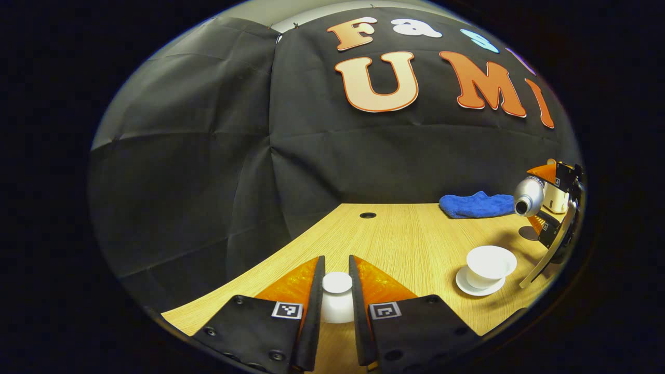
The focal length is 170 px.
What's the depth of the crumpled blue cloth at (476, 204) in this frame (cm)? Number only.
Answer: 39.6
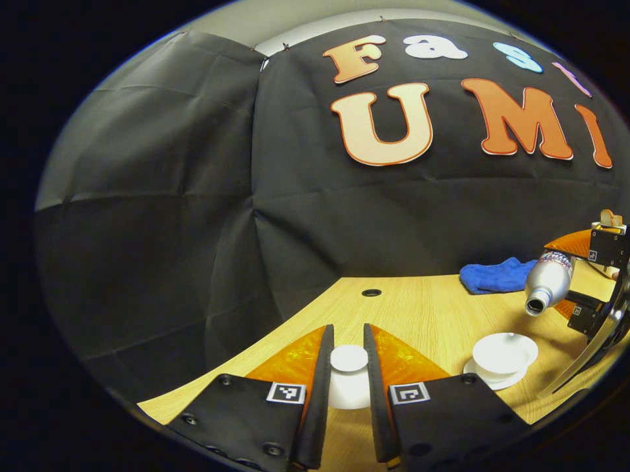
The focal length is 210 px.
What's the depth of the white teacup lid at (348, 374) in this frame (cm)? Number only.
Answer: 8.6
